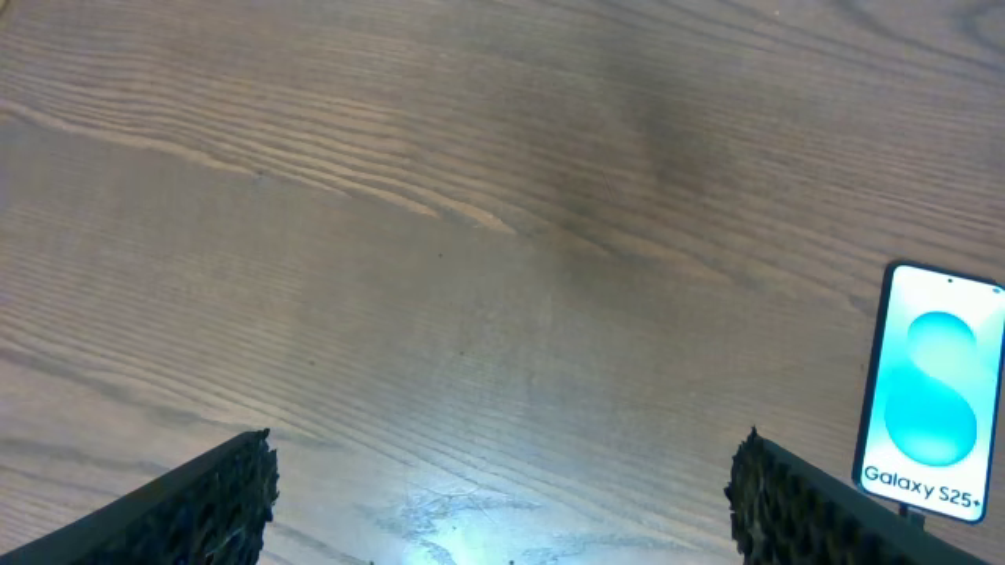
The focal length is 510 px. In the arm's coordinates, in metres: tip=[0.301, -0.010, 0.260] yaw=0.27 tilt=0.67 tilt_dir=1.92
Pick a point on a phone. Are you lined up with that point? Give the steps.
Phone: pixel (930, 407)
Where the gripper would land if it went straight down: (525, 412)
Offset right in the picture ≈ 0.266 m
Offset up in the picture ≈ 0.007 m
Picture right, in the arm's axes = (cos(yaw), sin(yaw)) = (cos(0.27), sin(0.27)) = (0.964, 0.267)
Picture up, in the arm's axes = (-sin(yaw), cos(yaw)) = (-0.267, 0.964)
Move = offset right · picture right + offset up · picture up = 0.266 · (0.964, 0.267) + 0.007 · (-0.267, 0.964) = (0.255, 0.078) m
Goal = tip + move = (0.301, -0.010) + (0.255, 0.078) = (0.556, 0.068) m
Distance to move = √(0.255² + 0.078²) = 0.267 m
Lined up (within 0.02 m)? 0.267 ≥ 0.02, so no
